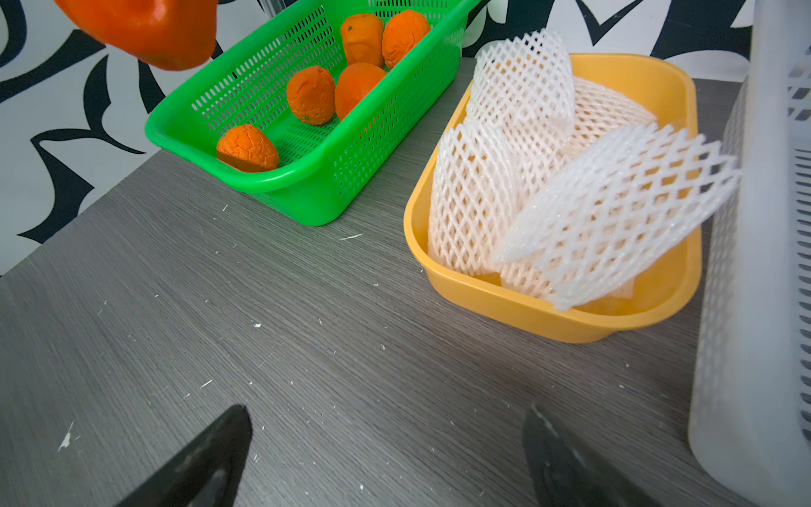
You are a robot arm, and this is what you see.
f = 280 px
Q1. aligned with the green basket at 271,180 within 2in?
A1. no

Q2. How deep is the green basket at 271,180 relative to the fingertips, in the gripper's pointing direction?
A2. around 14.7cm

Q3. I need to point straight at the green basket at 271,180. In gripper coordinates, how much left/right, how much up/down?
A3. left by 8.9cm; up by 4.1cm

